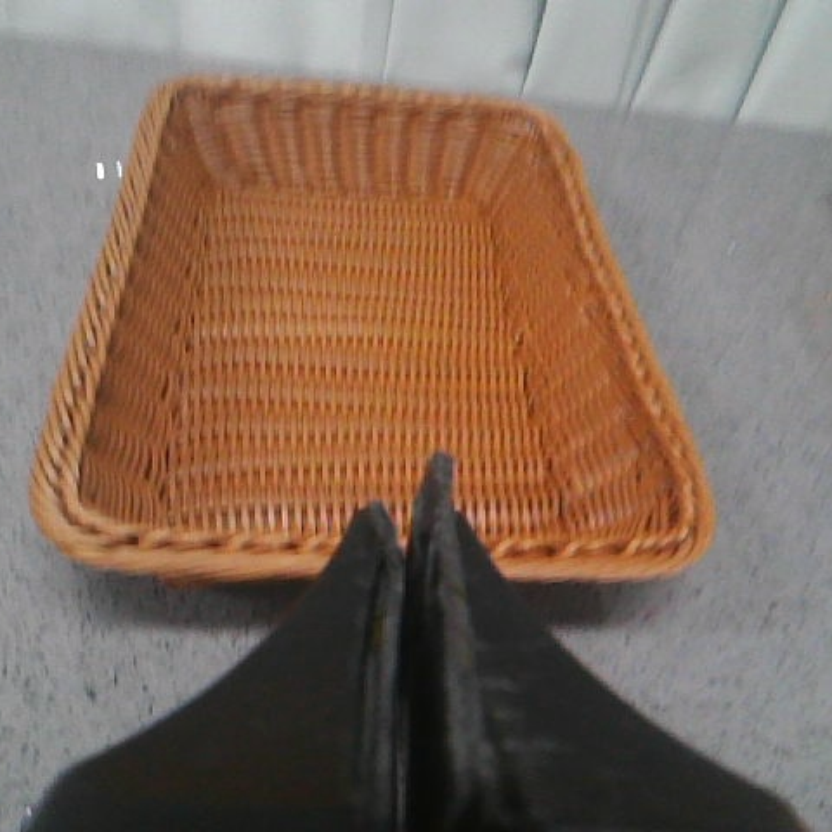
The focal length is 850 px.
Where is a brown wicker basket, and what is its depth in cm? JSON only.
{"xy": [352, 281], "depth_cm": 46.8}
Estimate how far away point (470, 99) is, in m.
0.519
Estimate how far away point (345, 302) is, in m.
0.455
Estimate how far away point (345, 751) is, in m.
0.062
